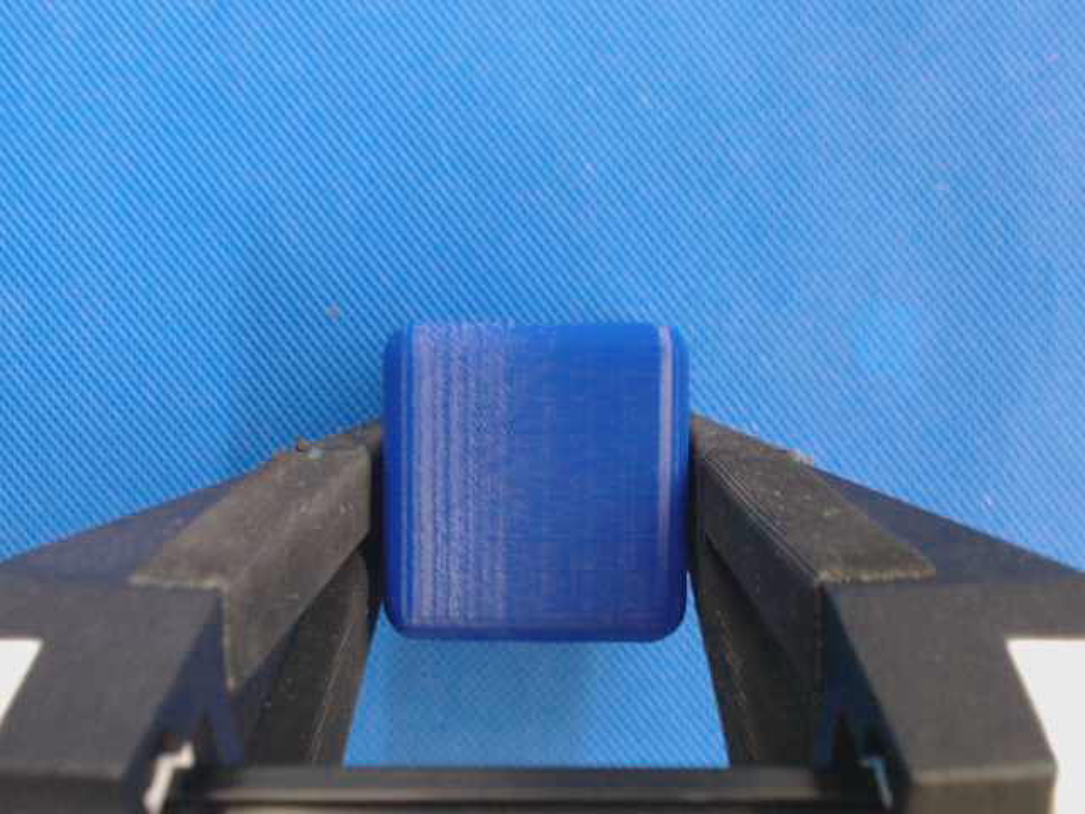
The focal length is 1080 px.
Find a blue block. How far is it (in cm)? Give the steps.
Position in the image: (536, 441)
Endpoints: (537, 328), (537, 638)
Size in the image = 638 - 328 = 310 px
True size ≈ 3.8 cm
Distance from the camera = focal length · true size / size in the image = 1080 · 3.8 / 310 = 13.2 cm
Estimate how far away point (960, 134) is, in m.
0.176
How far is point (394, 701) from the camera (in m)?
0.178
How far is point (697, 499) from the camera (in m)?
0.141
